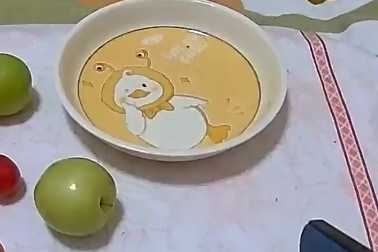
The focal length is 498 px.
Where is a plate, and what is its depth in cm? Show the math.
Position in the image: (271, 91)
Endpoints: (55, 78), (286, 78)
Apparent span = 286 - 55 = 231 px
Actual span ≈ 19.5 cm
Distance from the camera = focal length * actual span / apparent span = 498 * 19.5 / 231 = 42.0 cm
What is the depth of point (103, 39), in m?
0.47
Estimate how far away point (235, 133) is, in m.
0.40
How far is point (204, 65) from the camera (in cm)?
45.8
